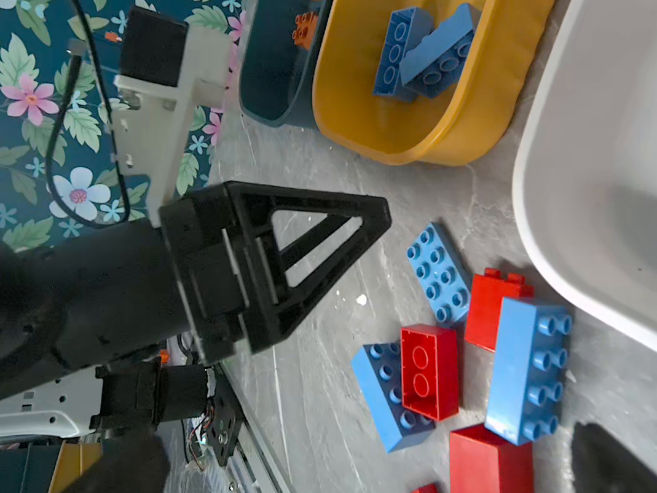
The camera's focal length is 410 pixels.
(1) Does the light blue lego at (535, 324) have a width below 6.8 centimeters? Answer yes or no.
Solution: yes
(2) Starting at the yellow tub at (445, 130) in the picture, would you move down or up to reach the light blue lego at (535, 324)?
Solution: down
